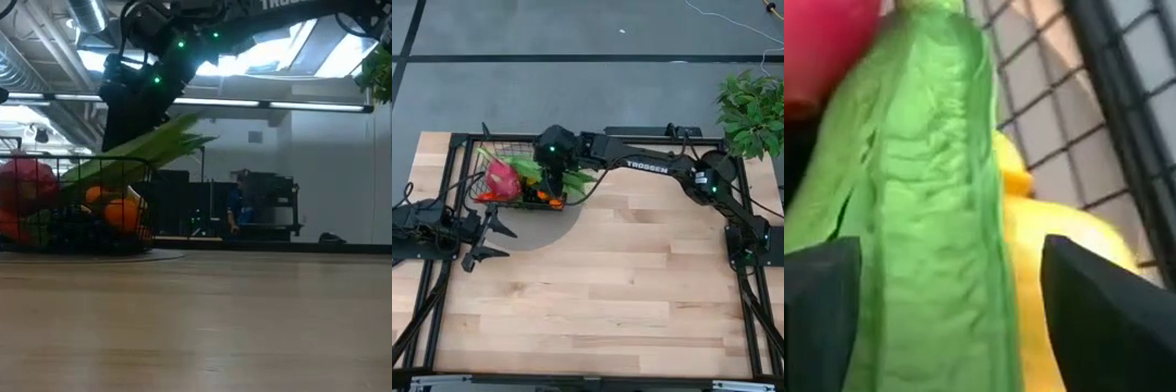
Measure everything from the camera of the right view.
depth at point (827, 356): 0.085 meters
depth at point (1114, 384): 0.080 meters
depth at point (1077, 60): 0.365 meters
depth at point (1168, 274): 0.312 meters
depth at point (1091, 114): 0.353 meters
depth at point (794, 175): 0.191 meters
